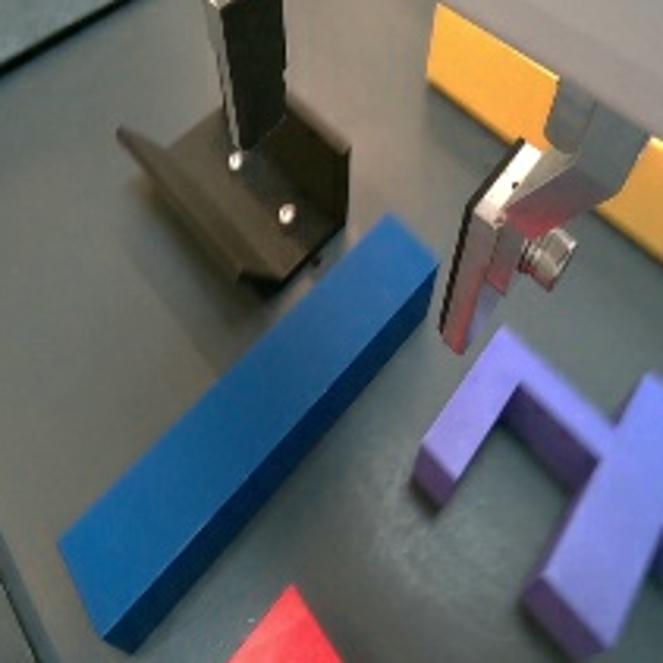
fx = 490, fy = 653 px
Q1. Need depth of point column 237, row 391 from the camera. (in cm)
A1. 22.6 cm

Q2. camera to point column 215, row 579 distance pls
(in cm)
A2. 22.8 cm

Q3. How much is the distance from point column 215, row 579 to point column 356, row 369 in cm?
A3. 9.9 cm

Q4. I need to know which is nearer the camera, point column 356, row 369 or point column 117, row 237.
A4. point column 356, row 369

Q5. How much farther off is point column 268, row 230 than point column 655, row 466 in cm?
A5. 8.3 cm

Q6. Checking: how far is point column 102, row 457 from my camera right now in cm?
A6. 25.0 cm

